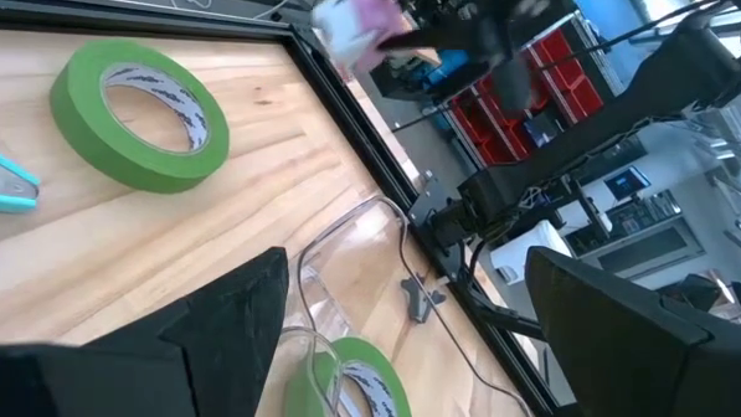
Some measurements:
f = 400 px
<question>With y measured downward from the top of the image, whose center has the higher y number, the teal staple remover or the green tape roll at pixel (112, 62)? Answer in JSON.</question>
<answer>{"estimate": "the teal staple remover"}</answer>
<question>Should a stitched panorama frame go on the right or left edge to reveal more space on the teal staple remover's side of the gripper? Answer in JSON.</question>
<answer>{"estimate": "left"}</answer>
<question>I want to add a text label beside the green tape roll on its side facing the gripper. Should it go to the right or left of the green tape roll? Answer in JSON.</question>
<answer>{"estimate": "right"}</answer>
